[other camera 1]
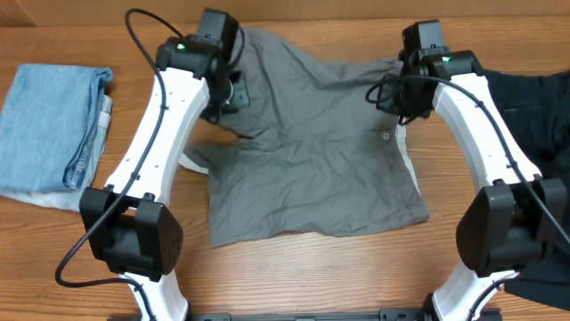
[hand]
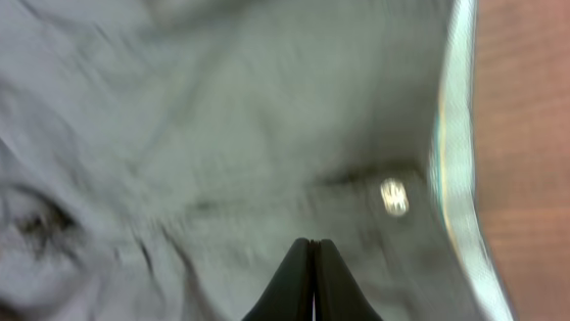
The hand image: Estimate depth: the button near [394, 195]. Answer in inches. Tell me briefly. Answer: 8.8 inches or so.
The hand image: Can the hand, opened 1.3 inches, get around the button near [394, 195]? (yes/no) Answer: yes
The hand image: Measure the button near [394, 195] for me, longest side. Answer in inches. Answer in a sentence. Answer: I make the button near [394, 195] about 1.1 inches.
